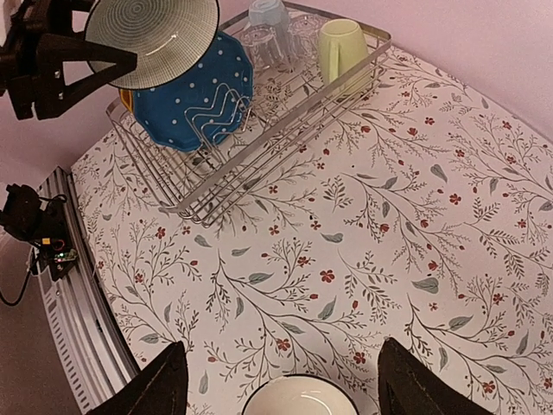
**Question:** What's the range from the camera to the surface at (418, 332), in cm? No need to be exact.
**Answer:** Its depth is about 28 cm.

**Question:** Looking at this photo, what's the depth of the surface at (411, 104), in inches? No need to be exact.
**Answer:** Roughly 17 in from the viewpoint.

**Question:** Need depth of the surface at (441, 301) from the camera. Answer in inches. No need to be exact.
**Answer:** Somewhere near 12 in.

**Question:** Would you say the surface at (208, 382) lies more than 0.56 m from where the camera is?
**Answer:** nope

